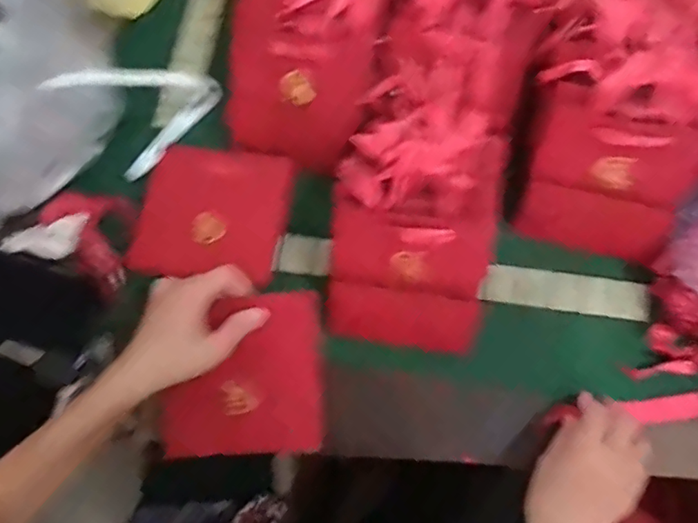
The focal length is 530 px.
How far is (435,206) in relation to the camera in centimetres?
47.4

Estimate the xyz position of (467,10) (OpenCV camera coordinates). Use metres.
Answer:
(0.118, -0.251, 0.529)

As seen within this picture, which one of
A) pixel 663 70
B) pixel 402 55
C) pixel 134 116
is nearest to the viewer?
pixel 663 70

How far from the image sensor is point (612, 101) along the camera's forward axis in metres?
0.48

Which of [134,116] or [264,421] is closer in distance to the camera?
[264,421]

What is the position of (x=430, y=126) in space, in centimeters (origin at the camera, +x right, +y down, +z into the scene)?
(8.0, -13.3, 52.5)

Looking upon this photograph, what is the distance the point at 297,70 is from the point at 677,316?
44.3 cm

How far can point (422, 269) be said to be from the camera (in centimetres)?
48.4

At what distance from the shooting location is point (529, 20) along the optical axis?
56.5 centimetres

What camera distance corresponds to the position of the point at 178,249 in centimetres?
54.9

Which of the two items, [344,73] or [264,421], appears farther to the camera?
[344,73]

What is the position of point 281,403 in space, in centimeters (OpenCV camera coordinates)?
(-6.1, 12.9, 48.4)

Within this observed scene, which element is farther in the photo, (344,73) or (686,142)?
(344,73)

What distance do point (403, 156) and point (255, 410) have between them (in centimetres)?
26.6

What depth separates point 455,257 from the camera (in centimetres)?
48.1

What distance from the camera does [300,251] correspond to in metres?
0.57

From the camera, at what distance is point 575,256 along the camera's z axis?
0.54 meters

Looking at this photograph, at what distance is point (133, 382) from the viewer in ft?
1.39

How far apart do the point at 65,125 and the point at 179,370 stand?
27.0cm

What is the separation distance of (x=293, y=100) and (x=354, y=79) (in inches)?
2.64

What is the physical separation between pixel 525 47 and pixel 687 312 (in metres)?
0.30

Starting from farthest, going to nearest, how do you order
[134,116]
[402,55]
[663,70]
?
[134,116] → [402,55] → [663,70]

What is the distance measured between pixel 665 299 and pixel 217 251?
0.45 m
